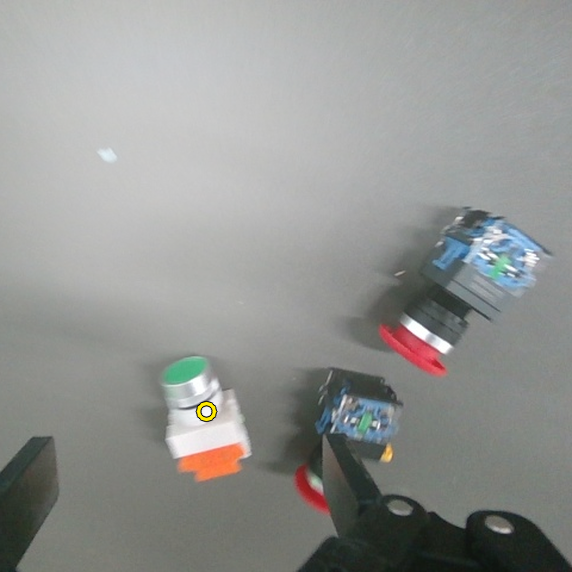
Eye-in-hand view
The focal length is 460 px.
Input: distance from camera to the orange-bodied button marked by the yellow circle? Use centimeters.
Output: 23.6cm
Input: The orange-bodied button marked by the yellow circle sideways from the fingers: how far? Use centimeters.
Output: right 0.3cm
